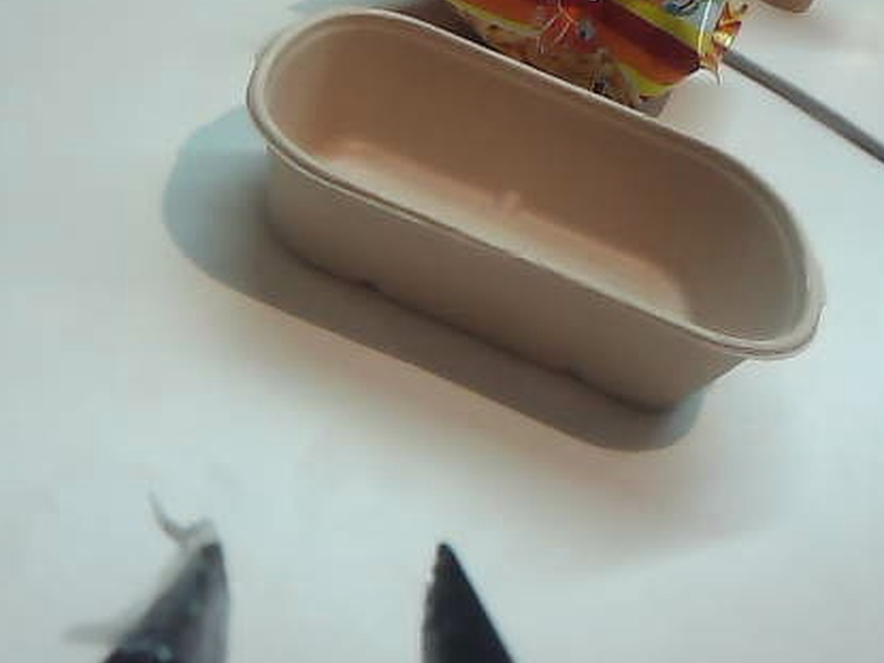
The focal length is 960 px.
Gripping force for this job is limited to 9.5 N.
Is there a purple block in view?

No, there is no purple block in view.

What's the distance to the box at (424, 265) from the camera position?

11.3 inches.

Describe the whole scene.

A long beige container with rounded ends sits on a white surface, with a shiny, colorful packet behind it. A thin dark rod-like object lies at the upper right, and two dark gripper tips show at the bottom edge.

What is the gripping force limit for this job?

9.5 N

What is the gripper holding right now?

Nothing

